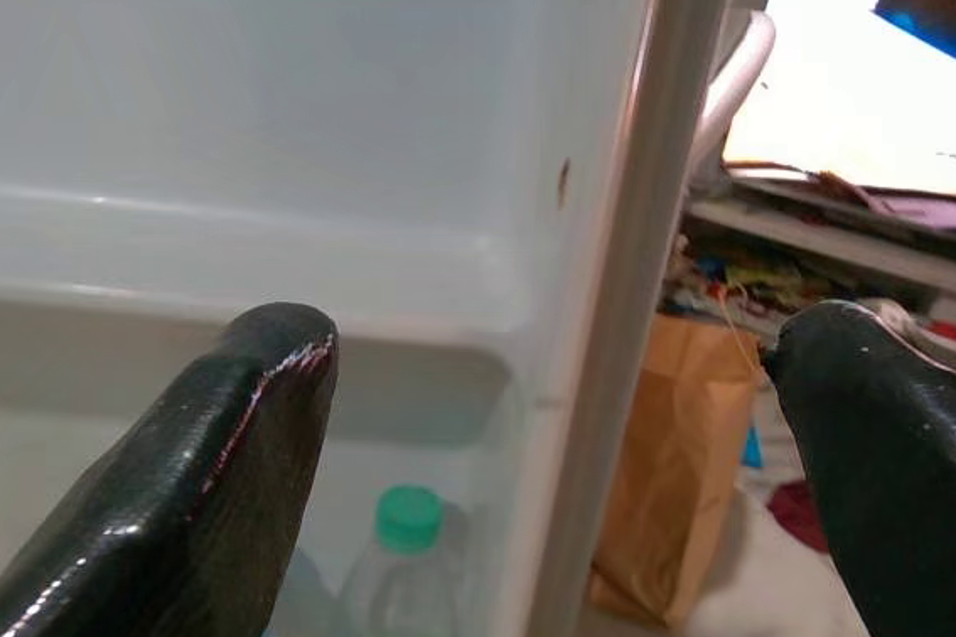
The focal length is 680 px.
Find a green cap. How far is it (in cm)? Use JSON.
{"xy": [408, 511], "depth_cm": 29.9}
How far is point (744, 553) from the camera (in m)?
1.009
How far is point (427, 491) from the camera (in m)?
0.296
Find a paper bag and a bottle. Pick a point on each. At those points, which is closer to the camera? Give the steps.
Paper bag: at (685, 435), depth ≈ 88.0 cm
Bottle: at (397, 592), depth ≈ 32.5 cm
Depths: 32.5 < 88.0
Closer to the camera: bottle
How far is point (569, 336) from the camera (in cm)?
20.5
